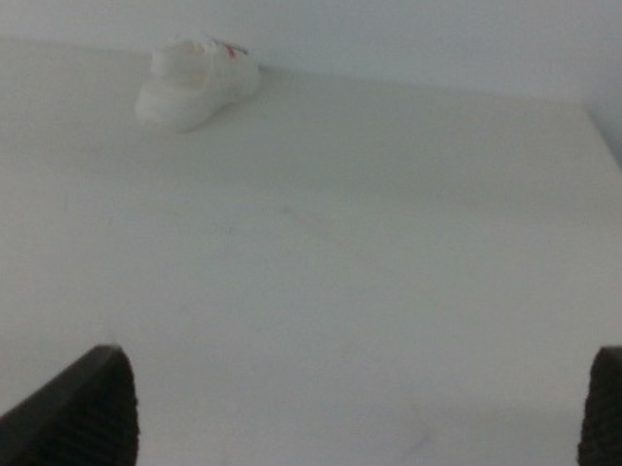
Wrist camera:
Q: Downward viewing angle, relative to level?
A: 32°
